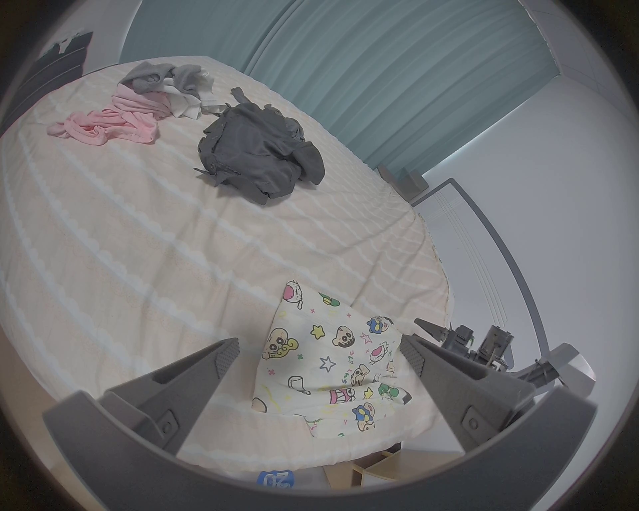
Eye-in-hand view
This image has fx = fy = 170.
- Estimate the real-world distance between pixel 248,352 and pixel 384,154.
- That's roughly 68.4 inches.
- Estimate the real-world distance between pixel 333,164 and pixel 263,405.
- That's roughly 32.6 inches.
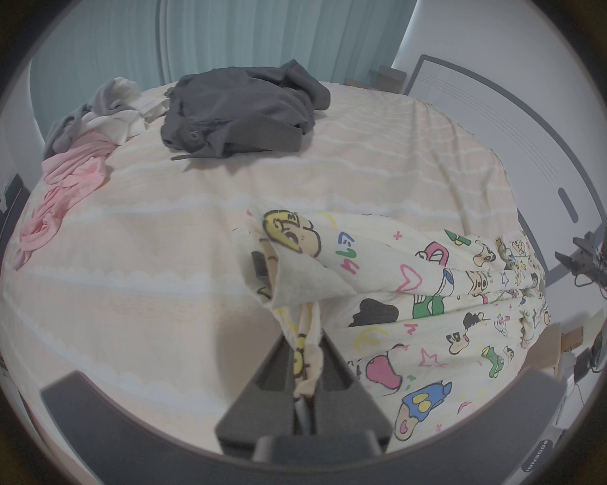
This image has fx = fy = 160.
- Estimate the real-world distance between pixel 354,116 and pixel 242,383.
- That's roughly 20.6 inches.
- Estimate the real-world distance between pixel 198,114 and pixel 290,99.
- That's roughly 4.1 inches.
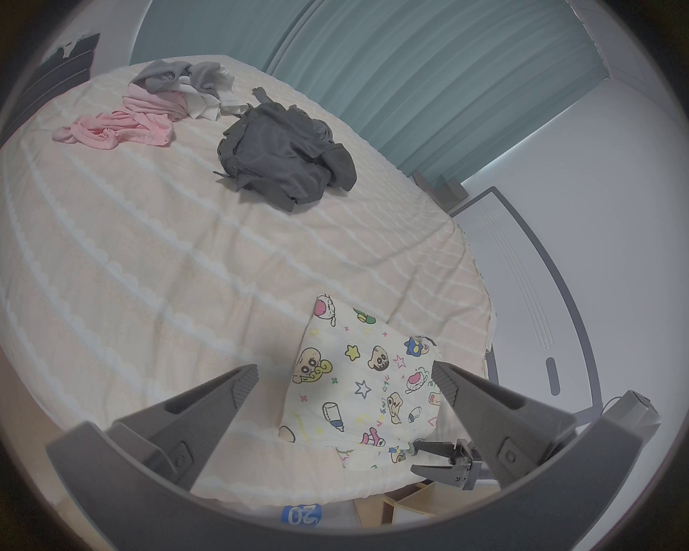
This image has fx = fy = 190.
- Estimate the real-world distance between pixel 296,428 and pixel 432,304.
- That's roughly 18.7 inches.
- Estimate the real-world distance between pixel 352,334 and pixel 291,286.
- That's roughly 4.4 inches.
